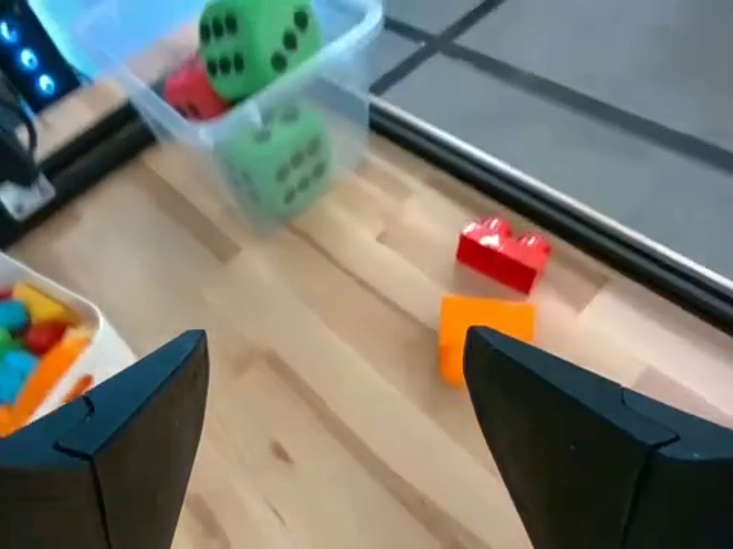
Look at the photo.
1. Suppose the orange block at pixel <32, 398> is centered in the frame; which way should the camera turn to center the red block at pixel <507, 258> instead, left or right?
Right
2. A tray lid slides in from the camera's right side. Which is hidden first: the red block at pixel <507, 258> or the orange block at pixel <32, 398>?
The red block
